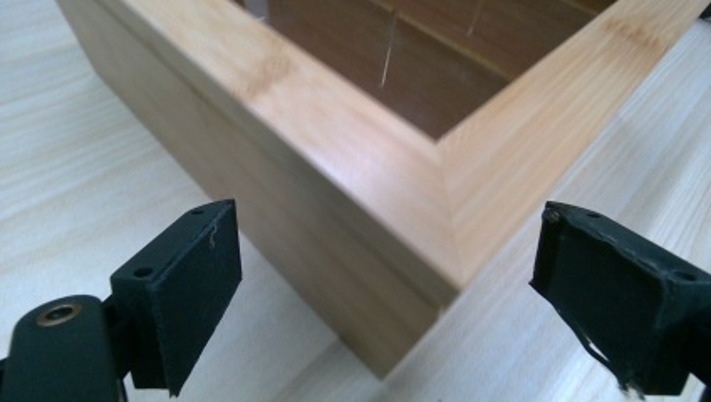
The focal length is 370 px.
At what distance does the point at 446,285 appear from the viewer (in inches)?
2.46

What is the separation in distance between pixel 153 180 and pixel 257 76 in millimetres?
113

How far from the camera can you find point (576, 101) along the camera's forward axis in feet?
0.303

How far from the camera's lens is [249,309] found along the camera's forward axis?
0.140m

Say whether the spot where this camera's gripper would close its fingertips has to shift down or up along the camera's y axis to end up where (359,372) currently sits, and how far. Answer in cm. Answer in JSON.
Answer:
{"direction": "down", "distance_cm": 5.4}

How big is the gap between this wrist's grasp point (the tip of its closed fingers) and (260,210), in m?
0.041

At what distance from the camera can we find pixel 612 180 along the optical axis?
198 millimetres

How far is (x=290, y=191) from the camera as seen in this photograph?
90 millimetres

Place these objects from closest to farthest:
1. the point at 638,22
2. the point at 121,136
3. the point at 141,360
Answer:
the point at 141,360
the point at 638,22
the point at 121,136

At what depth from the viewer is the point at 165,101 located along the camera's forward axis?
13.1 cm

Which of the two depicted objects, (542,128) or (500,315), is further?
(500,315)

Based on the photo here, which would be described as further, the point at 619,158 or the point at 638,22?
the point at 619,158

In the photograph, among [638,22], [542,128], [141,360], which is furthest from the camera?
[638,22]

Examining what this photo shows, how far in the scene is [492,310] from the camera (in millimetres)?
148

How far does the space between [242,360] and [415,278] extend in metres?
0.090

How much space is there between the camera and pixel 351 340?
0.418ft

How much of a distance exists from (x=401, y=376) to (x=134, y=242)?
0.121 m

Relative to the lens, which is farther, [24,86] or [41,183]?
[24,86]

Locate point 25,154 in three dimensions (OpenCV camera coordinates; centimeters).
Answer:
(-15.9, -2.2, 17.4)

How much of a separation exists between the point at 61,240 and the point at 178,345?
122 millimetres

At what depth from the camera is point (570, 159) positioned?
0.080 m

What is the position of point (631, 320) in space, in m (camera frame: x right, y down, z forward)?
(0.050, 0.022, 0.065)

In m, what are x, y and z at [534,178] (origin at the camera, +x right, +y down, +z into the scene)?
(0.037, -0.005, 0.076)

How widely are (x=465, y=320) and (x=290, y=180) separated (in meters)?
0.099

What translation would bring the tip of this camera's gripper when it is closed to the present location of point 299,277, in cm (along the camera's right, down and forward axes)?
(-3.0, 2.0, 1.7)

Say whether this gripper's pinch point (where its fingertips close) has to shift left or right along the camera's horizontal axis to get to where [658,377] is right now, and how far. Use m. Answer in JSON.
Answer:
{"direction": "right", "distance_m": 0.042}

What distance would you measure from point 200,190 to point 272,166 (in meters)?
0.096
